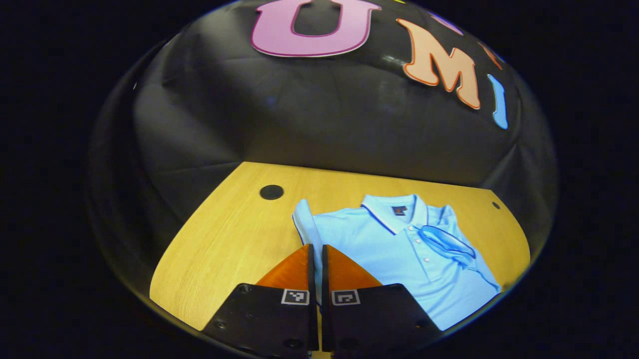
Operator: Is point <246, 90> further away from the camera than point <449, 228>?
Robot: Yes
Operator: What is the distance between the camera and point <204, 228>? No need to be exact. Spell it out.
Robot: Twenty-two centimetres
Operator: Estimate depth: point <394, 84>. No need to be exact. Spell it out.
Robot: Twenty-eight centimetres
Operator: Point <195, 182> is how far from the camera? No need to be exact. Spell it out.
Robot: Forty-one centimetres
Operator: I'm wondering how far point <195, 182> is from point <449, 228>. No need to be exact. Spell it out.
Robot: Seventy-one centimetres
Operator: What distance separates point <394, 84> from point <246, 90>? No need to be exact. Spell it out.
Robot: Thirty-five centimetres
